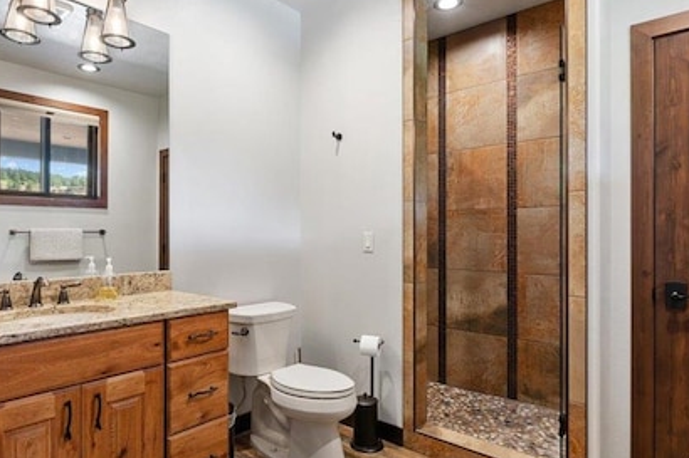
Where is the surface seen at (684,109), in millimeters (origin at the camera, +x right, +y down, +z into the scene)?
(1431, -500, 2071)

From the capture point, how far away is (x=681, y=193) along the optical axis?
2.07m

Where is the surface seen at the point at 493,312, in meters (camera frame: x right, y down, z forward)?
(1.05, 0.60, 3.35)

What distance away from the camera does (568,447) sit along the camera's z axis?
80.3 inches

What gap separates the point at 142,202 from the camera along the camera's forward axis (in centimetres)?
231

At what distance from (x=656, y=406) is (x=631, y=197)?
93 centimetres

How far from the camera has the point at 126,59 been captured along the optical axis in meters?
2.27

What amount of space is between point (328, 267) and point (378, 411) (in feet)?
3.01

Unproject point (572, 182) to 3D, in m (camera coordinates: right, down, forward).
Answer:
(0.97, -0.20, 2.07)

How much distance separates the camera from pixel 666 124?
2101mm

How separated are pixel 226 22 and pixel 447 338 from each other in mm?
2657

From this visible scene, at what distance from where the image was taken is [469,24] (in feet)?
11.3

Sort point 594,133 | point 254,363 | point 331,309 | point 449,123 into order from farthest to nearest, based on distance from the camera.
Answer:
1. point 449,123
2. point 331,309
3. point 254,363
4. point 594,133

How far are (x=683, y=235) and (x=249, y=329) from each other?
6.72 ft

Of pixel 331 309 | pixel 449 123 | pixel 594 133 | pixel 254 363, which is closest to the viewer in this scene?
pixel 594 133

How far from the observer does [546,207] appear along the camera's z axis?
3144 mm

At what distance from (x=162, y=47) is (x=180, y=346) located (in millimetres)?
1558

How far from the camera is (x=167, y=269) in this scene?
2382 millimetres

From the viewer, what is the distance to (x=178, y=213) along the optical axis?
96.2 inches

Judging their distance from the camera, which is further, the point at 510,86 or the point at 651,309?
the point at 510,86

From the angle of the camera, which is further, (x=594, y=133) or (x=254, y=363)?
(x=254, y=363)

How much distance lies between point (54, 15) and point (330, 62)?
1.58 metres

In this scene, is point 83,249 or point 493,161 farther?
point 493,161
